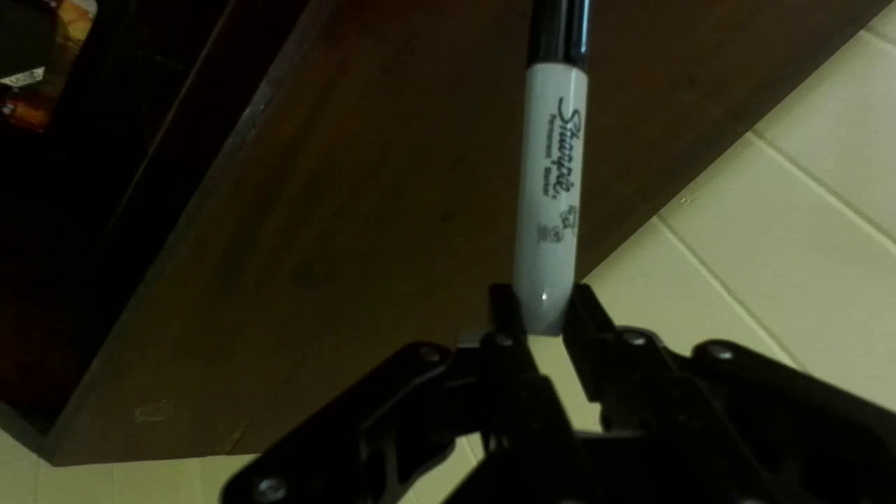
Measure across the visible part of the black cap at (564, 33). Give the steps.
True size ≈ 1.7 cm
Edges: (529, 33), (588, 33)
Size in the image = 588 − 529 = 59 px
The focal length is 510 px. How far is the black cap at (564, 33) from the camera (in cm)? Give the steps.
Depth = focal length × true size / size in the image = 510 × 1.7 / 59 = 14.7 cm
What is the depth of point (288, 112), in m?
0.190
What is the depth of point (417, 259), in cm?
28.7
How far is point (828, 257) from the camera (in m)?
0.306
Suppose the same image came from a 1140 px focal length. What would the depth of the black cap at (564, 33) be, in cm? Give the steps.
Depth = focal length × true size / size in the image = 1140 × 1.7 / 59 = 32.8 cm
